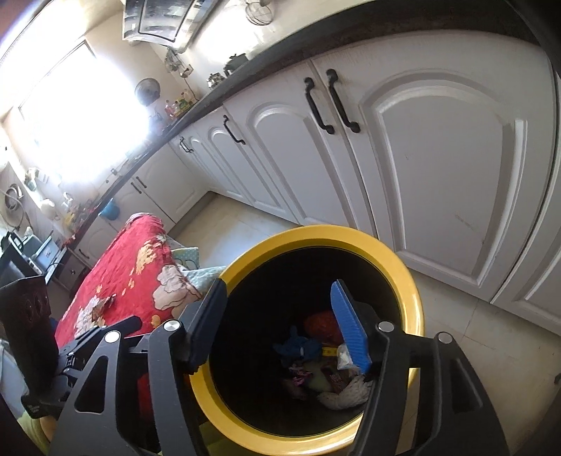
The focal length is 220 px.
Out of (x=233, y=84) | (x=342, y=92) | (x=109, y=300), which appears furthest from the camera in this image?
(x=233, y=84)

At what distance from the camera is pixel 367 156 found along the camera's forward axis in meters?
0.384

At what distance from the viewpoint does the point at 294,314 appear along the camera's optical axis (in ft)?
1.239

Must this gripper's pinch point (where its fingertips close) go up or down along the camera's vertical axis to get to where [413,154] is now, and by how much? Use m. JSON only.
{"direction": "up", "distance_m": 0.165}

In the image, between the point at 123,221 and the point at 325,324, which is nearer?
the point at 325,324

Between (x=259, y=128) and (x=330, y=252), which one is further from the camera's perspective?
(x=259, y=128)

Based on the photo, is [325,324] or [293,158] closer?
[325,324]

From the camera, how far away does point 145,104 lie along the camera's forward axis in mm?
1639

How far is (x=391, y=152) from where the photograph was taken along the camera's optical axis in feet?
1.088

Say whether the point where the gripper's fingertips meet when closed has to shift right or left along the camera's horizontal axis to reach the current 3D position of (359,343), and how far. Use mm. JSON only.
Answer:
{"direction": "right", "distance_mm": 30}

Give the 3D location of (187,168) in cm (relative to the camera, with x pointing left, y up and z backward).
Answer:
(78.4, 52.9, -167.6)

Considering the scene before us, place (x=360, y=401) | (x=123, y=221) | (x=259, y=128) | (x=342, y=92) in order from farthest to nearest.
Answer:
(x=123, y=221), (x=259, y=128), (x=342, y=92), (x=360, y=401)

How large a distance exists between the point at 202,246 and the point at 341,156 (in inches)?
48.65

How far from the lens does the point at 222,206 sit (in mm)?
1656

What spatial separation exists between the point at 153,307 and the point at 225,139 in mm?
709

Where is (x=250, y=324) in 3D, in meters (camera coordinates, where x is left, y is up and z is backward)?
(0.046, -0.150, -0.320)

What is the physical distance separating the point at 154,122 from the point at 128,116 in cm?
33.6

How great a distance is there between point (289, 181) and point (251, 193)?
0.410 m

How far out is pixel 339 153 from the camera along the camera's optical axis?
437 mm

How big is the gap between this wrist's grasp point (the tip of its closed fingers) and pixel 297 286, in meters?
0.218

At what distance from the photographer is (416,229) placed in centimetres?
42.5

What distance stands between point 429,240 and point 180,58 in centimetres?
225.8

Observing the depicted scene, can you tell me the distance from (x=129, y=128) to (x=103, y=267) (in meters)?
1.885

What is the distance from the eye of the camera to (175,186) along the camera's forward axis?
1.663m

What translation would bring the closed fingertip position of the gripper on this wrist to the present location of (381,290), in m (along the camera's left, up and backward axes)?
(-0.115, -0.032, -0.089)

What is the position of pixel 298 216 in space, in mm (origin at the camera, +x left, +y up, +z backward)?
(-80, 58, -885)

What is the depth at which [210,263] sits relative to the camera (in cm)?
126.7
